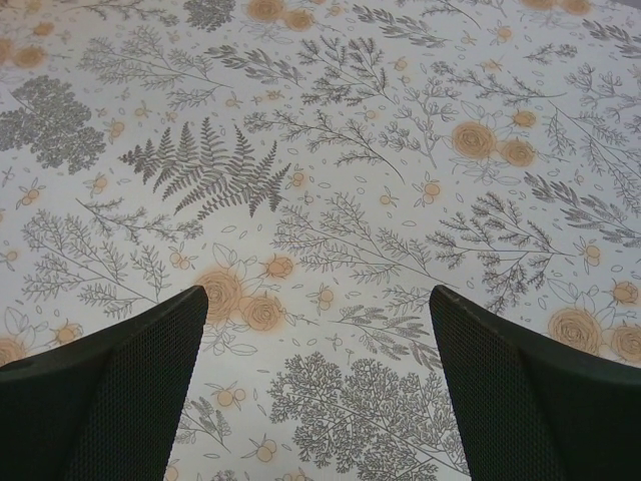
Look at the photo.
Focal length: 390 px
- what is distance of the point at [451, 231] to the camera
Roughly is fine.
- approximately 33 centimeters
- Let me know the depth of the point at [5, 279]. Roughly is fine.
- approximately 32 centimeters
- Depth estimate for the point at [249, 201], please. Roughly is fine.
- approximately 34 centimeters
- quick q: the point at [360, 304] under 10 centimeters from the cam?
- nope
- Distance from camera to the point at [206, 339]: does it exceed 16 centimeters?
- yep
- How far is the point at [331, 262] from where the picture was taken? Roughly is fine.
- approximately 32 centimeters
